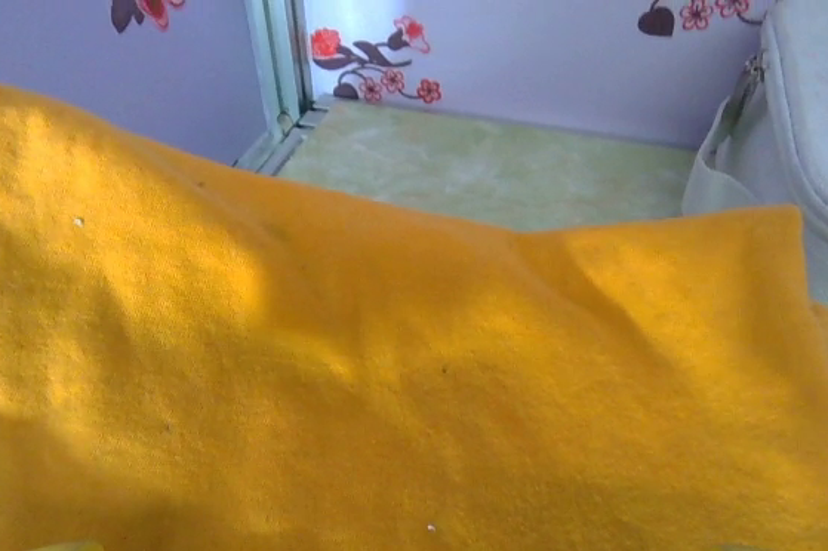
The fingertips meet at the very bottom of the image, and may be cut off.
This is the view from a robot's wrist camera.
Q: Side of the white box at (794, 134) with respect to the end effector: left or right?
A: right
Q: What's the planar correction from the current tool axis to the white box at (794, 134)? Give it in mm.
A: 175mm right, 33mm up
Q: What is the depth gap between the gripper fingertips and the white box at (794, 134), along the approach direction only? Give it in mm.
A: 209mm
